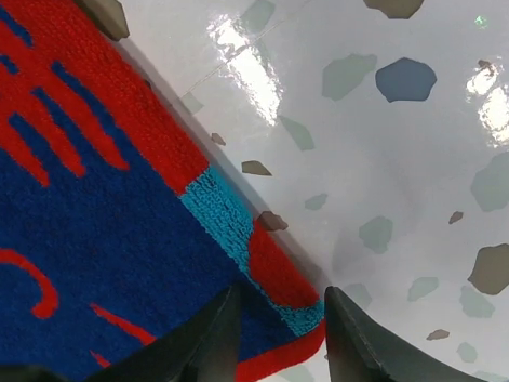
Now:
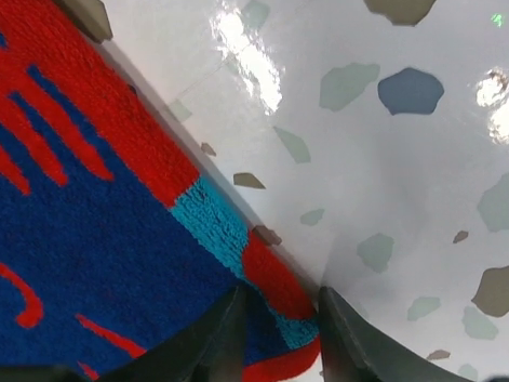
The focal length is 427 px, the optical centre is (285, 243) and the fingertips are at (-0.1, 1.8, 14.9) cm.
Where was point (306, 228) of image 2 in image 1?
[310, 213]
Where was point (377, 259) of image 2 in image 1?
[378, 241]
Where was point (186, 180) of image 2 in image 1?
[196, 168]
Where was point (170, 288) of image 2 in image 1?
[177, 278]
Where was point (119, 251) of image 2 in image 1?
[131, 240]
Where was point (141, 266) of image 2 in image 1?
[151, 256]
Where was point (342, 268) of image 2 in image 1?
[344, 251]
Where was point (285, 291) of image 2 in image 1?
[288, 280]
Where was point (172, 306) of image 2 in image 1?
[179, 298]
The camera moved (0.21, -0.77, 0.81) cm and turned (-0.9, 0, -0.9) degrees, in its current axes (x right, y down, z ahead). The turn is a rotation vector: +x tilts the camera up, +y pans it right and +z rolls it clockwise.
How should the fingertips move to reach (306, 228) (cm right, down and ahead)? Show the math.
Match in image 1: (310, 213)
Lens distortion: small
Corrected for the turn = (310, 213) rotated by (0.9, 0, 0.9) degrees = (311, 207)
Parallax in y = 207 - 228 = -21 px
Pixels from centre = 207 - 243 = -36 px
Depth = (focal length * move down - pixels from centre * move ahead) / parallax = (427 * (-0.77) - (-36) * 0.81) / (-21) = (-328.79 - (-29.16)) / (-21) = -299.63 / (-21) = 14.3 cm
Right of the camera = (x - centre x) * depth / focal length = (306 - 285) * 14.3 / 427 = 0.7 cm
Down from the camera = (y - centre y) * depth / focal length = (228 - 243) * 14.3 / 427 = -0.5 cm
Offset = (right, down, depth) - fingertips = (0.7, -0.5, 14.3) - (-0.1, 1.8, 14.9) = (0.8, -2.3, -0.6) cm
Would closing now pinch that exact spot? no
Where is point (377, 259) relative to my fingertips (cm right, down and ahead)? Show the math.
Match in image 1: (378, 241)
Lens distortion: small
Corrected for the turn = (378, 241) rotated by (0.9, 0, 0.9) degrees = (378, 236)
Parallax in y = 236 - 259 = -23 px
Pixels from centre = 236 - 243 = -7 px
Depth = (focal length * move down - pixels from centre * move ahead) / parallax = (427 * (-0.77) - (-7) * 0.81) / (-23) = (-328.79 - (-5.67)) / (-23) = -323.12 / (-23) = 14.0 cm
Right of the camera = (x - centre x) * depth / focal length = (377 - 285) * 14.0 / 427 = 3.0 cm
Down from the camera = (y - centre y) * depth / focal length = (259 - 243) * 14.0 / 427 = 0.5 cm
Offset = (right, down, depth) - fingertips = (3.0, 0.5, 14.0) - (-0.1, 1.8, 14.9) = (3.1, -1.3, -0.9) cm
Would closing now pinch that exact spot? maybe
